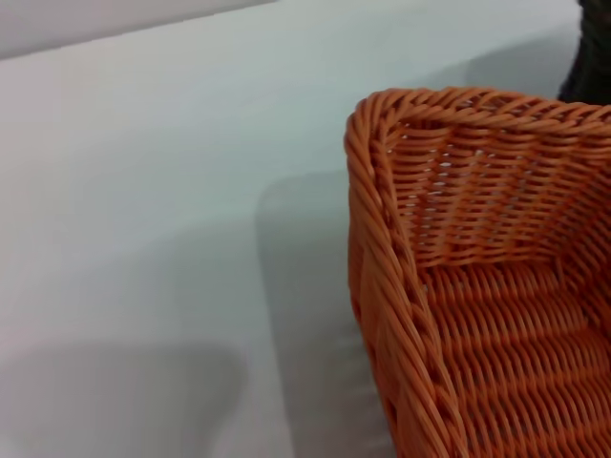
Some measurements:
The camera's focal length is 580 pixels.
**Question:** Depth estimate for the surface at [142, 135], please. Use cm. A rough figure will do. Tell me briefly.
**Answer:** Around 39 cm.

**Question:** Is the surface at [286, 228] at a shallower depth than the surface at [516, 77]?
**Answer:** yes

**Question:** how far is the surface at [342, 218] from the surface at [516, 77] in real life
Use cm. A rough figure will do. Tell me briefly.
**Answer:** Straight line: 21 cm.

**Question:** The surface at [460, 44] nearer to the lens than the surface at [295, 240]?
**Answer:** no

